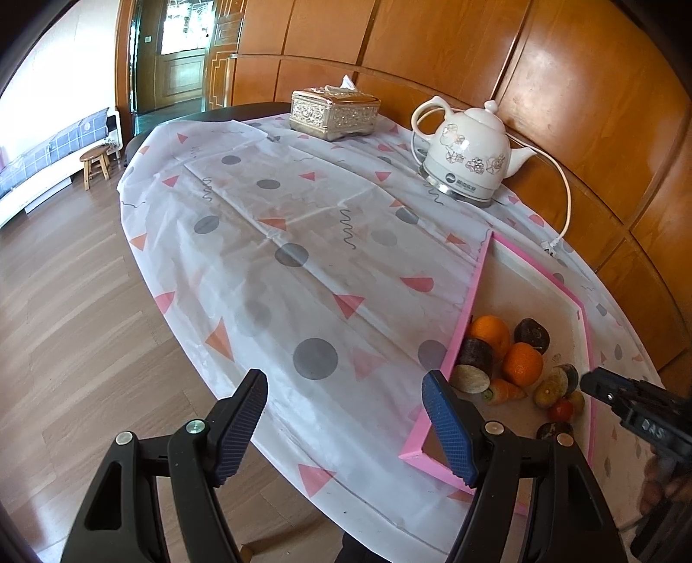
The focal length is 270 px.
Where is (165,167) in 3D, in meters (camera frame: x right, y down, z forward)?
(-0.273, -0.204, 0.299)

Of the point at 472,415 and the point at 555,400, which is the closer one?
the point at 472,415

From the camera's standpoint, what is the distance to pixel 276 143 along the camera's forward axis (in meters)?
0.40

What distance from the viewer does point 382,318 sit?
0.21 meters

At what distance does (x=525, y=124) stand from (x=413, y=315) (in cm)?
50.2

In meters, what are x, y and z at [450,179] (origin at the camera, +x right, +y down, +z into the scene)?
(0.181, -0.209, 0.395)

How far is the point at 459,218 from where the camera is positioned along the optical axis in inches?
13.59

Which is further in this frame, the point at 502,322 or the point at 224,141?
the point at 224,141

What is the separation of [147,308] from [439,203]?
2.845 ft

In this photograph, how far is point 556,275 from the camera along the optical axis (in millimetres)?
313

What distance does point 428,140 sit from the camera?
0.41 metres

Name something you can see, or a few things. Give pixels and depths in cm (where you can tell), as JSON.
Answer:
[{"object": "red tomato", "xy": [562, 409]}, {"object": "round dark fruit", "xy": [532, 335], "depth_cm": 20.8}, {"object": "pink-rimmed tray", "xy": [469, 299]}, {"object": "gold tissue box", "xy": [333, 112], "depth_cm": 41.2}, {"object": "small carrot", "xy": [504, 389], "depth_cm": 16.8}, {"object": "white floral electric kettle", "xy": [469, 151], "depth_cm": 34.6}]

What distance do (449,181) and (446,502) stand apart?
1.470 ft

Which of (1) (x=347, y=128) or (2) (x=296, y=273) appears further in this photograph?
(1) (x=347, y=128)

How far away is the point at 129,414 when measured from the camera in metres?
0.50

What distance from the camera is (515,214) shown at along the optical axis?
1.478 ft

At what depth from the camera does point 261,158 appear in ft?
1.18

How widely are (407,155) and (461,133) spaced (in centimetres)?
15.5
